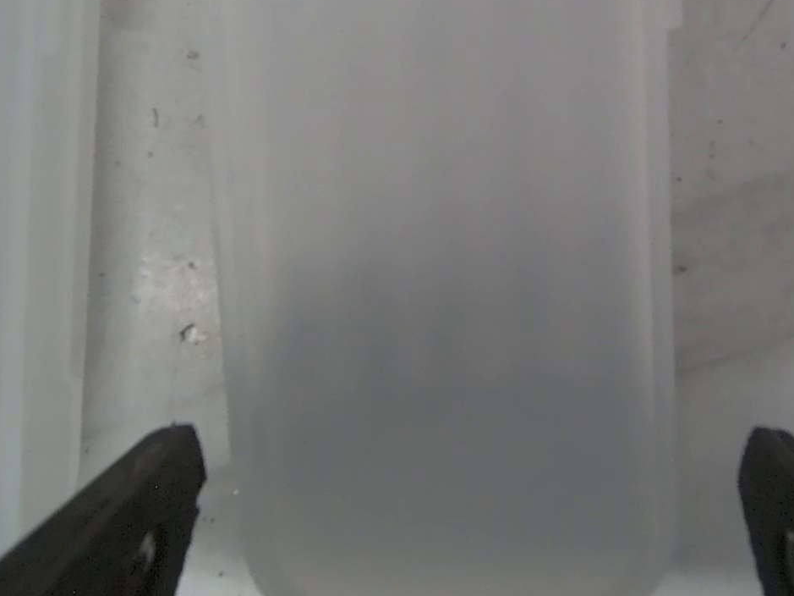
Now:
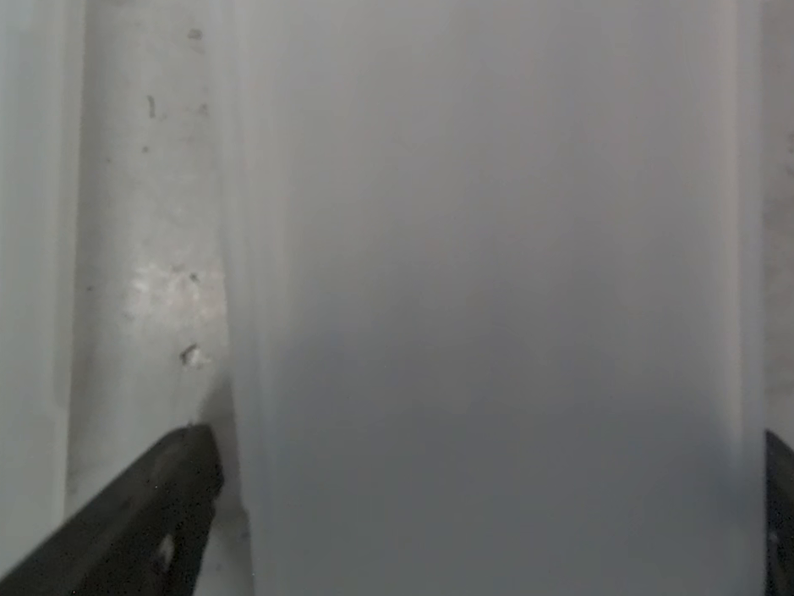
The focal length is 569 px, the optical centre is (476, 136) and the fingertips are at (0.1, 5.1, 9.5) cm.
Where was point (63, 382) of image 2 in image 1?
[79, 355]
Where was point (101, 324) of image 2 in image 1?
[111, 306]
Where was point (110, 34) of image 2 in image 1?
[119, 54]
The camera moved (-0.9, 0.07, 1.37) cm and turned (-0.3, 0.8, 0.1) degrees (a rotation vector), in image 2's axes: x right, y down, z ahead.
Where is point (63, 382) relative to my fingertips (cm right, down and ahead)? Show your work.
Match in image 1: (79, 355)
Lens distortion: small
With the camera's turn undone = (79, 355) rotated by (0.3, -0.8, -0.1) degrees = (68, 354)
Shift in y = 354 - 382 = -28 px
Pixels from centre = 354 - 136 = 218 px
Depth = (focal length * move down - pixels from centre * move ahead) / shift = (569 * 0.07 - 218 * 1.37) / (-28) = (39.83 - 298.66) / (-28) = -258.83 / (-28) = 9.2 cm
Right of the camera ~ -6.7 cm
Down from the camera ~ 3.7 cm
Offset = (right, down, depth) - fingertips = (-6.7, 3.7, 9.2) - (0.1, 5.1, 9.5) = (-6.8, -1.4, -0.3) cm
If I closed now, would that point be between the fingertips? no
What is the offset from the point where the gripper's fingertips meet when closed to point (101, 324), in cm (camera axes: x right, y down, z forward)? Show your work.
Match in image 1: (111, 306)
Lens distortion: small, but non-square pixels can throw off triangulation
Estimated depth ~ 9.3 cm
Right of the camera ~ -6.1 cm
Down from the camera ~ 2.9 cm
Offset = (right, down, depth) - fingertips = (-6.1, 2.9, 9.3) - (0.1, 5.1, 9.5) = (-6.2, -2.2, -0.2) cm
If I closed now, would that point be between the fingertips? no
